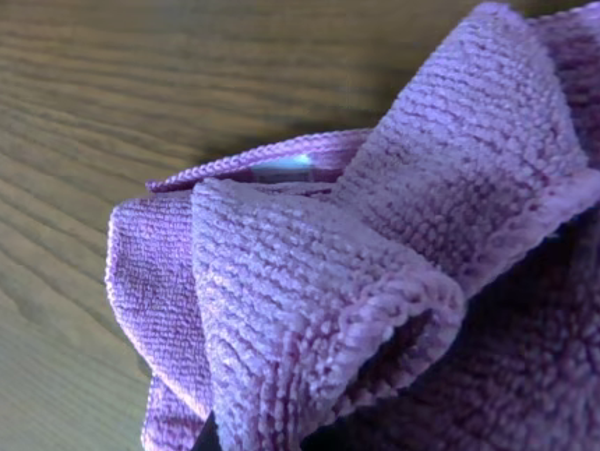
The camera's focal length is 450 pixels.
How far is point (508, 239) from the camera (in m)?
0.080
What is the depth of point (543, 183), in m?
0.080
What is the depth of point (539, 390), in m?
0.082
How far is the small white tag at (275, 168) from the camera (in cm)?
14.5
